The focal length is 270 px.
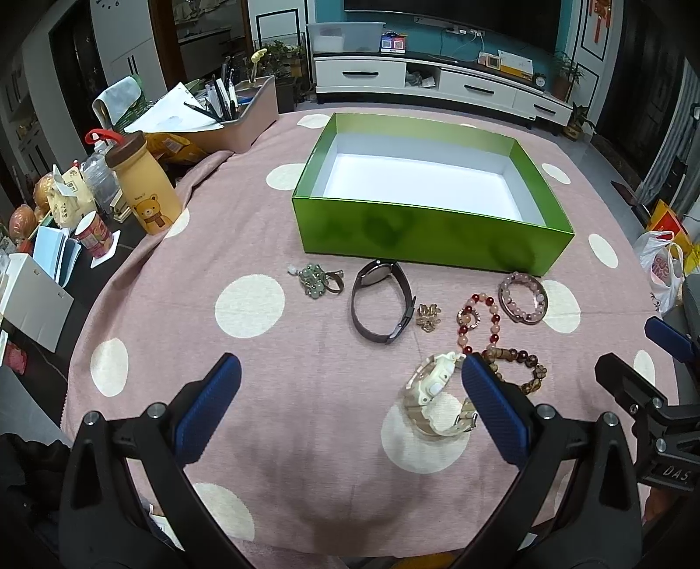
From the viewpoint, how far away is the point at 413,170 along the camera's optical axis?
0.362 meters

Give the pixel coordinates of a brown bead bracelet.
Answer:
(520,363)

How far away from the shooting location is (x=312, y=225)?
0.798ft

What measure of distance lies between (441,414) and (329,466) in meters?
0.096

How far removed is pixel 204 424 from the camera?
7.0 cm

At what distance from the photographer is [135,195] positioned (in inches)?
9.92

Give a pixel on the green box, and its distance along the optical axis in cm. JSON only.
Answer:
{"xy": [431, 234], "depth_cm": 23.1}

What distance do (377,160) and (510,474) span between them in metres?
0.417

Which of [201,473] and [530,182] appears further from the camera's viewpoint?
[530,182]

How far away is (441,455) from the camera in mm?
166

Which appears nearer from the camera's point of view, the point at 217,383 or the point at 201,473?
the point at 217,383

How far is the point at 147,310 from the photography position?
23.6 cm

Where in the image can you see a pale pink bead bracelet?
(523, 297)

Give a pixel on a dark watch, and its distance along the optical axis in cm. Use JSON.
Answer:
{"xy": [380, 302], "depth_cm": 24.5}

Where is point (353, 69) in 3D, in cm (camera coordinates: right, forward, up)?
(2.3, 137.6, 136.4)

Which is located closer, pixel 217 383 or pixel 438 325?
pixel 217 383

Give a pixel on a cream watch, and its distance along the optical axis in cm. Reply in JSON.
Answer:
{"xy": [431, 394], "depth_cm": 16.2}

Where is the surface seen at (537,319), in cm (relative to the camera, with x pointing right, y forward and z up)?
(19.0, 22.2, -4.2)

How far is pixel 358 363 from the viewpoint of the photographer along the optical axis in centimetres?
21.3

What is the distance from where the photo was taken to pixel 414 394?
17.1 centimetres

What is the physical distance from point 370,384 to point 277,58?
80.62 inches

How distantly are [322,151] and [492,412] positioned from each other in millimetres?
307
